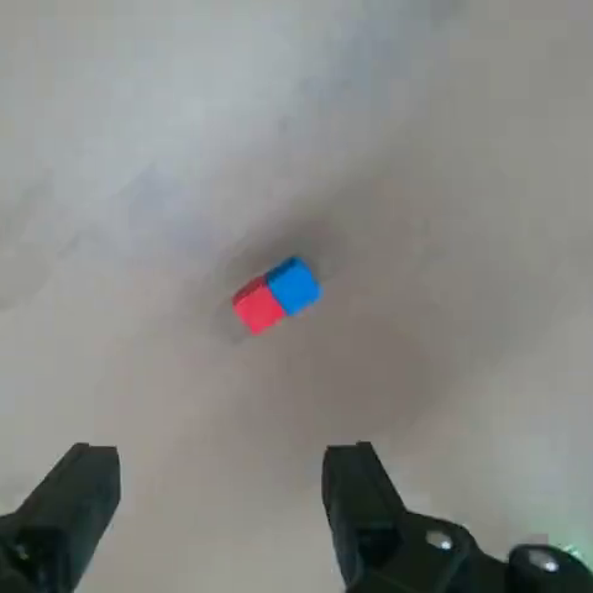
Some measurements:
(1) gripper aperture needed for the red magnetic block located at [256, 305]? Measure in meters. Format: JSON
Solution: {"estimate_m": 0.036}
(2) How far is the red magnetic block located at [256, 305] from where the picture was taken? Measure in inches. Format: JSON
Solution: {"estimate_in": 16.4}
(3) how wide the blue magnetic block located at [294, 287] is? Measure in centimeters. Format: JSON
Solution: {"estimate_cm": 3.7}
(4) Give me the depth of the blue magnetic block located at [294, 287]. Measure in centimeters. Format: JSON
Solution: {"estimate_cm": 41.3}
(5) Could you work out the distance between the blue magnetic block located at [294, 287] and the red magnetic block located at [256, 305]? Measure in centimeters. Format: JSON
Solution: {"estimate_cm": 3.7}
